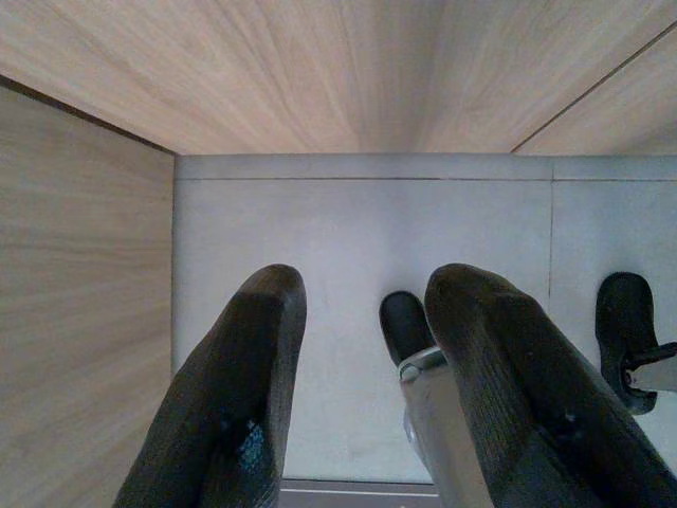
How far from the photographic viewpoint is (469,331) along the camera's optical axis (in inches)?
3.10

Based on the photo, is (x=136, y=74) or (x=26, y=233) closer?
(x=136, y=74)

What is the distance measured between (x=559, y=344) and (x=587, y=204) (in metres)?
0.656

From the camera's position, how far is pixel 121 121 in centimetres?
46.8

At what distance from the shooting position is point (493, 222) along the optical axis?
64.3 cm

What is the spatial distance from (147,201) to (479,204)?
0.479 metres

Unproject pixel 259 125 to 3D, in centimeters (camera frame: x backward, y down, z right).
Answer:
(-48.3, -14.5, -9.2)

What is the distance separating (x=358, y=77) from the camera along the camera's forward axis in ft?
1.111

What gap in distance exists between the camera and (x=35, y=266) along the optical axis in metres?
0.407

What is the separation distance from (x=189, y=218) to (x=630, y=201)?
0.664 m

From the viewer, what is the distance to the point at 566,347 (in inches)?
2.54

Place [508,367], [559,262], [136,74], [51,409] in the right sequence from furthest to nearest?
[559,262] → [51,409] → [136,74] → [508,367]

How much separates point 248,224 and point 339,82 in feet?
1.225

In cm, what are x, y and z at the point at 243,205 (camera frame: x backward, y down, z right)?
(-67.7, -7.6, -15.4)

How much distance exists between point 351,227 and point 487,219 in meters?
0.203

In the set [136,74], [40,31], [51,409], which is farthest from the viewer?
[51,409]

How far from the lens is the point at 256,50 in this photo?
293 mm

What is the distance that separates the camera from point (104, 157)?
0.498m

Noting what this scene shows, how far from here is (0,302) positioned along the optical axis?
37.3cm

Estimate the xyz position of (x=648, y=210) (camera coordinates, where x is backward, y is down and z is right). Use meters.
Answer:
(-0.615, -0.064, 0.442)

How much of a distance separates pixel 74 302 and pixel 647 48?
1.799ft

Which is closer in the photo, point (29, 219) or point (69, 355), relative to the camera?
point (29, 219)

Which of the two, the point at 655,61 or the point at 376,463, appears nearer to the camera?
the point at 655,61
